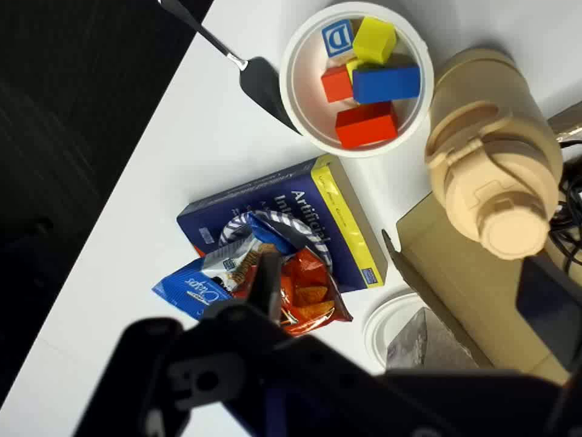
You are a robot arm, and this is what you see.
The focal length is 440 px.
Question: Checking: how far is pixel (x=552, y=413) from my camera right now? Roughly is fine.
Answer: roughly 3 inches

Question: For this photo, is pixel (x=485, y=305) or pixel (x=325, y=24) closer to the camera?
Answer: pixel (x=325, y=24)

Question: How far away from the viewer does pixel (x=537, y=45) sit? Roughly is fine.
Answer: roughly 17 inches

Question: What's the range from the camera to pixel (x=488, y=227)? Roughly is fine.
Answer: roughly 10 inches

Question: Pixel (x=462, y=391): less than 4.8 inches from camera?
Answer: yes

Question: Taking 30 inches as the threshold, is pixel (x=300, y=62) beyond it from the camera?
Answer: no

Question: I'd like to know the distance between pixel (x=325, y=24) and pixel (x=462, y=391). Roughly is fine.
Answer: roughly 16 inches

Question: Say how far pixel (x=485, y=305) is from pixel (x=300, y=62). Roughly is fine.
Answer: roughly 13 inches

